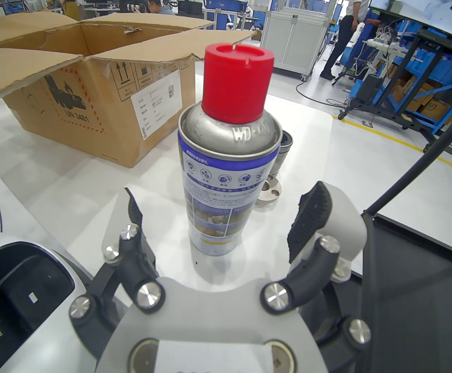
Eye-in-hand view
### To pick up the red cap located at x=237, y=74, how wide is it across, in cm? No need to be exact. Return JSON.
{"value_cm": 3}

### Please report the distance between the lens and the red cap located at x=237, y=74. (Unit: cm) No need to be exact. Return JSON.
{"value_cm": 7}

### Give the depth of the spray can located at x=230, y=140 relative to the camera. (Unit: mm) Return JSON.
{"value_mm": 88}

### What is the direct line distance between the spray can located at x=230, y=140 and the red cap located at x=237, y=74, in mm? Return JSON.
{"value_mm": 30}

